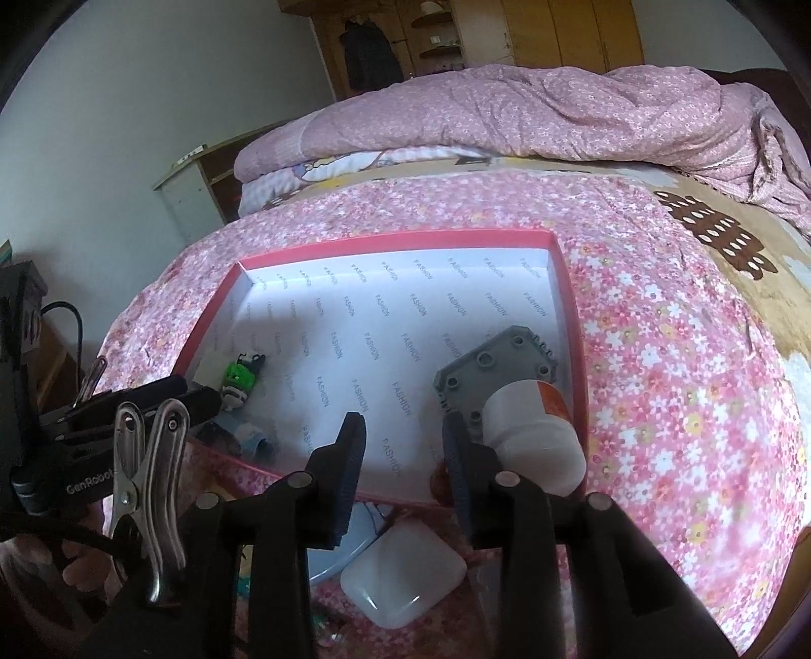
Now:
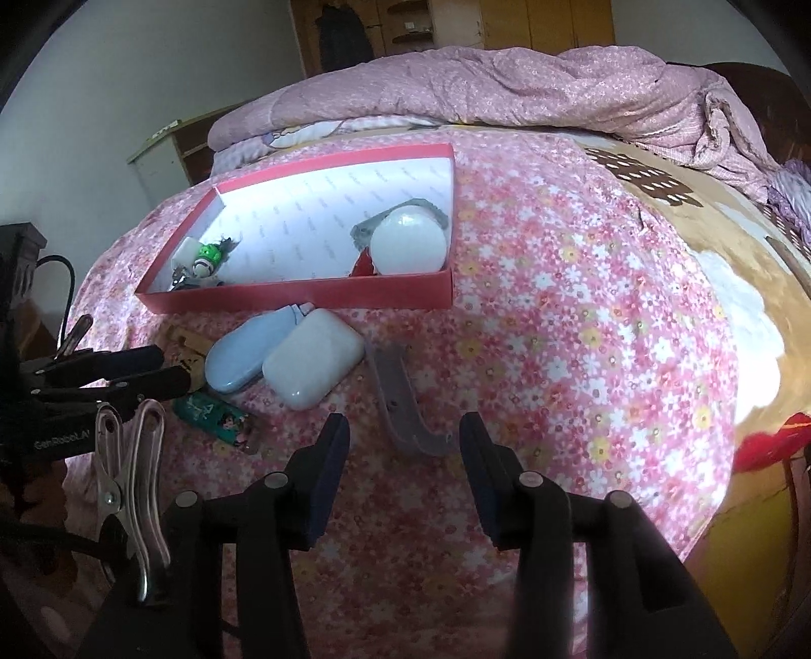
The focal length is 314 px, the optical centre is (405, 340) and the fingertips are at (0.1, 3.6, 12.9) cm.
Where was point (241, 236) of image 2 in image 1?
[277, 347]
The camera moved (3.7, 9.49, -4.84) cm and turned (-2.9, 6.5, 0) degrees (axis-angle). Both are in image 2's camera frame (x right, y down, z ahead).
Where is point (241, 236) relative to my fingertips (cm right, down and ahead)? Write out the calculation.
Match in image 1: (277, 347)
Lens distortion: too large to triangulate
Depth by eye: about 26.5 cm
Right of the camera: about -16.2 cm
Down from the camera: about -10.1 cm
From the fingertips = (right, down, depth) - fingertips = (-16.2, -10.1, 26.5) - (0.1, 3.6, 12.9) = (-16.3, -13.7, 13.6) cm
Between the fingers? no
